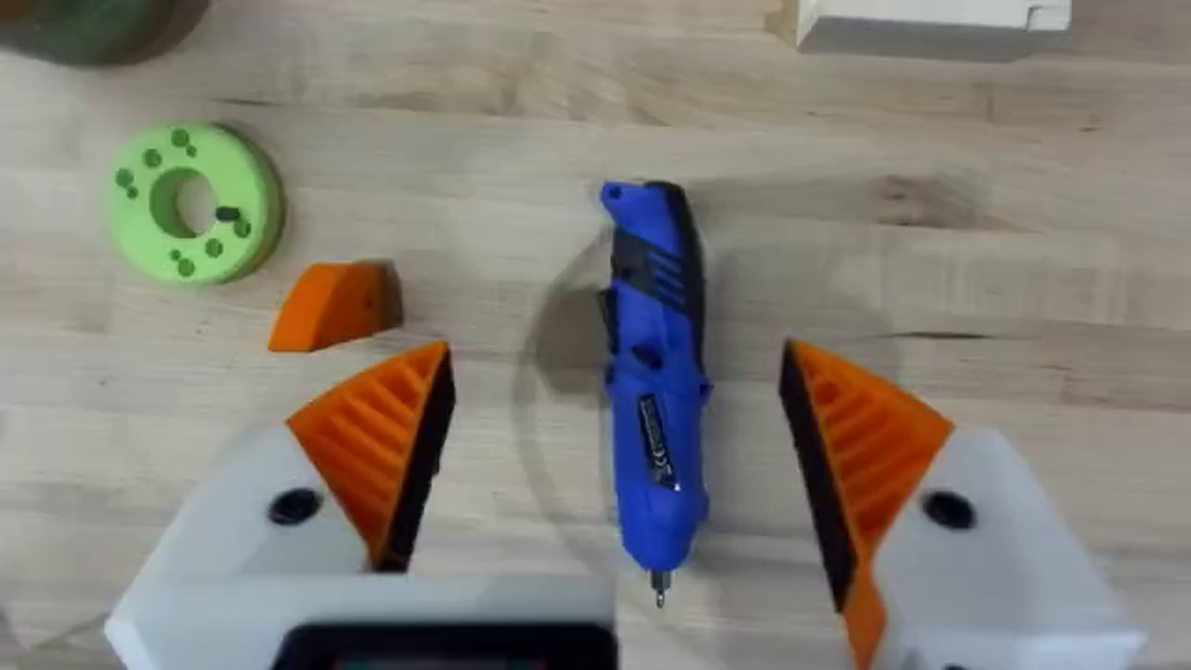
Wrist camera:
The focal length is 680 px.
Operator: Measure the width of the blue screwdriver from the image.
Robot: Roughly 0.052 m.
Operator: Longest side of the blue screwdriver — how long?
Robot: Best guess, 0.213 m.
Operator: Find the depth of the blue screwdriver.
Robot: It's about 0.340 m away.
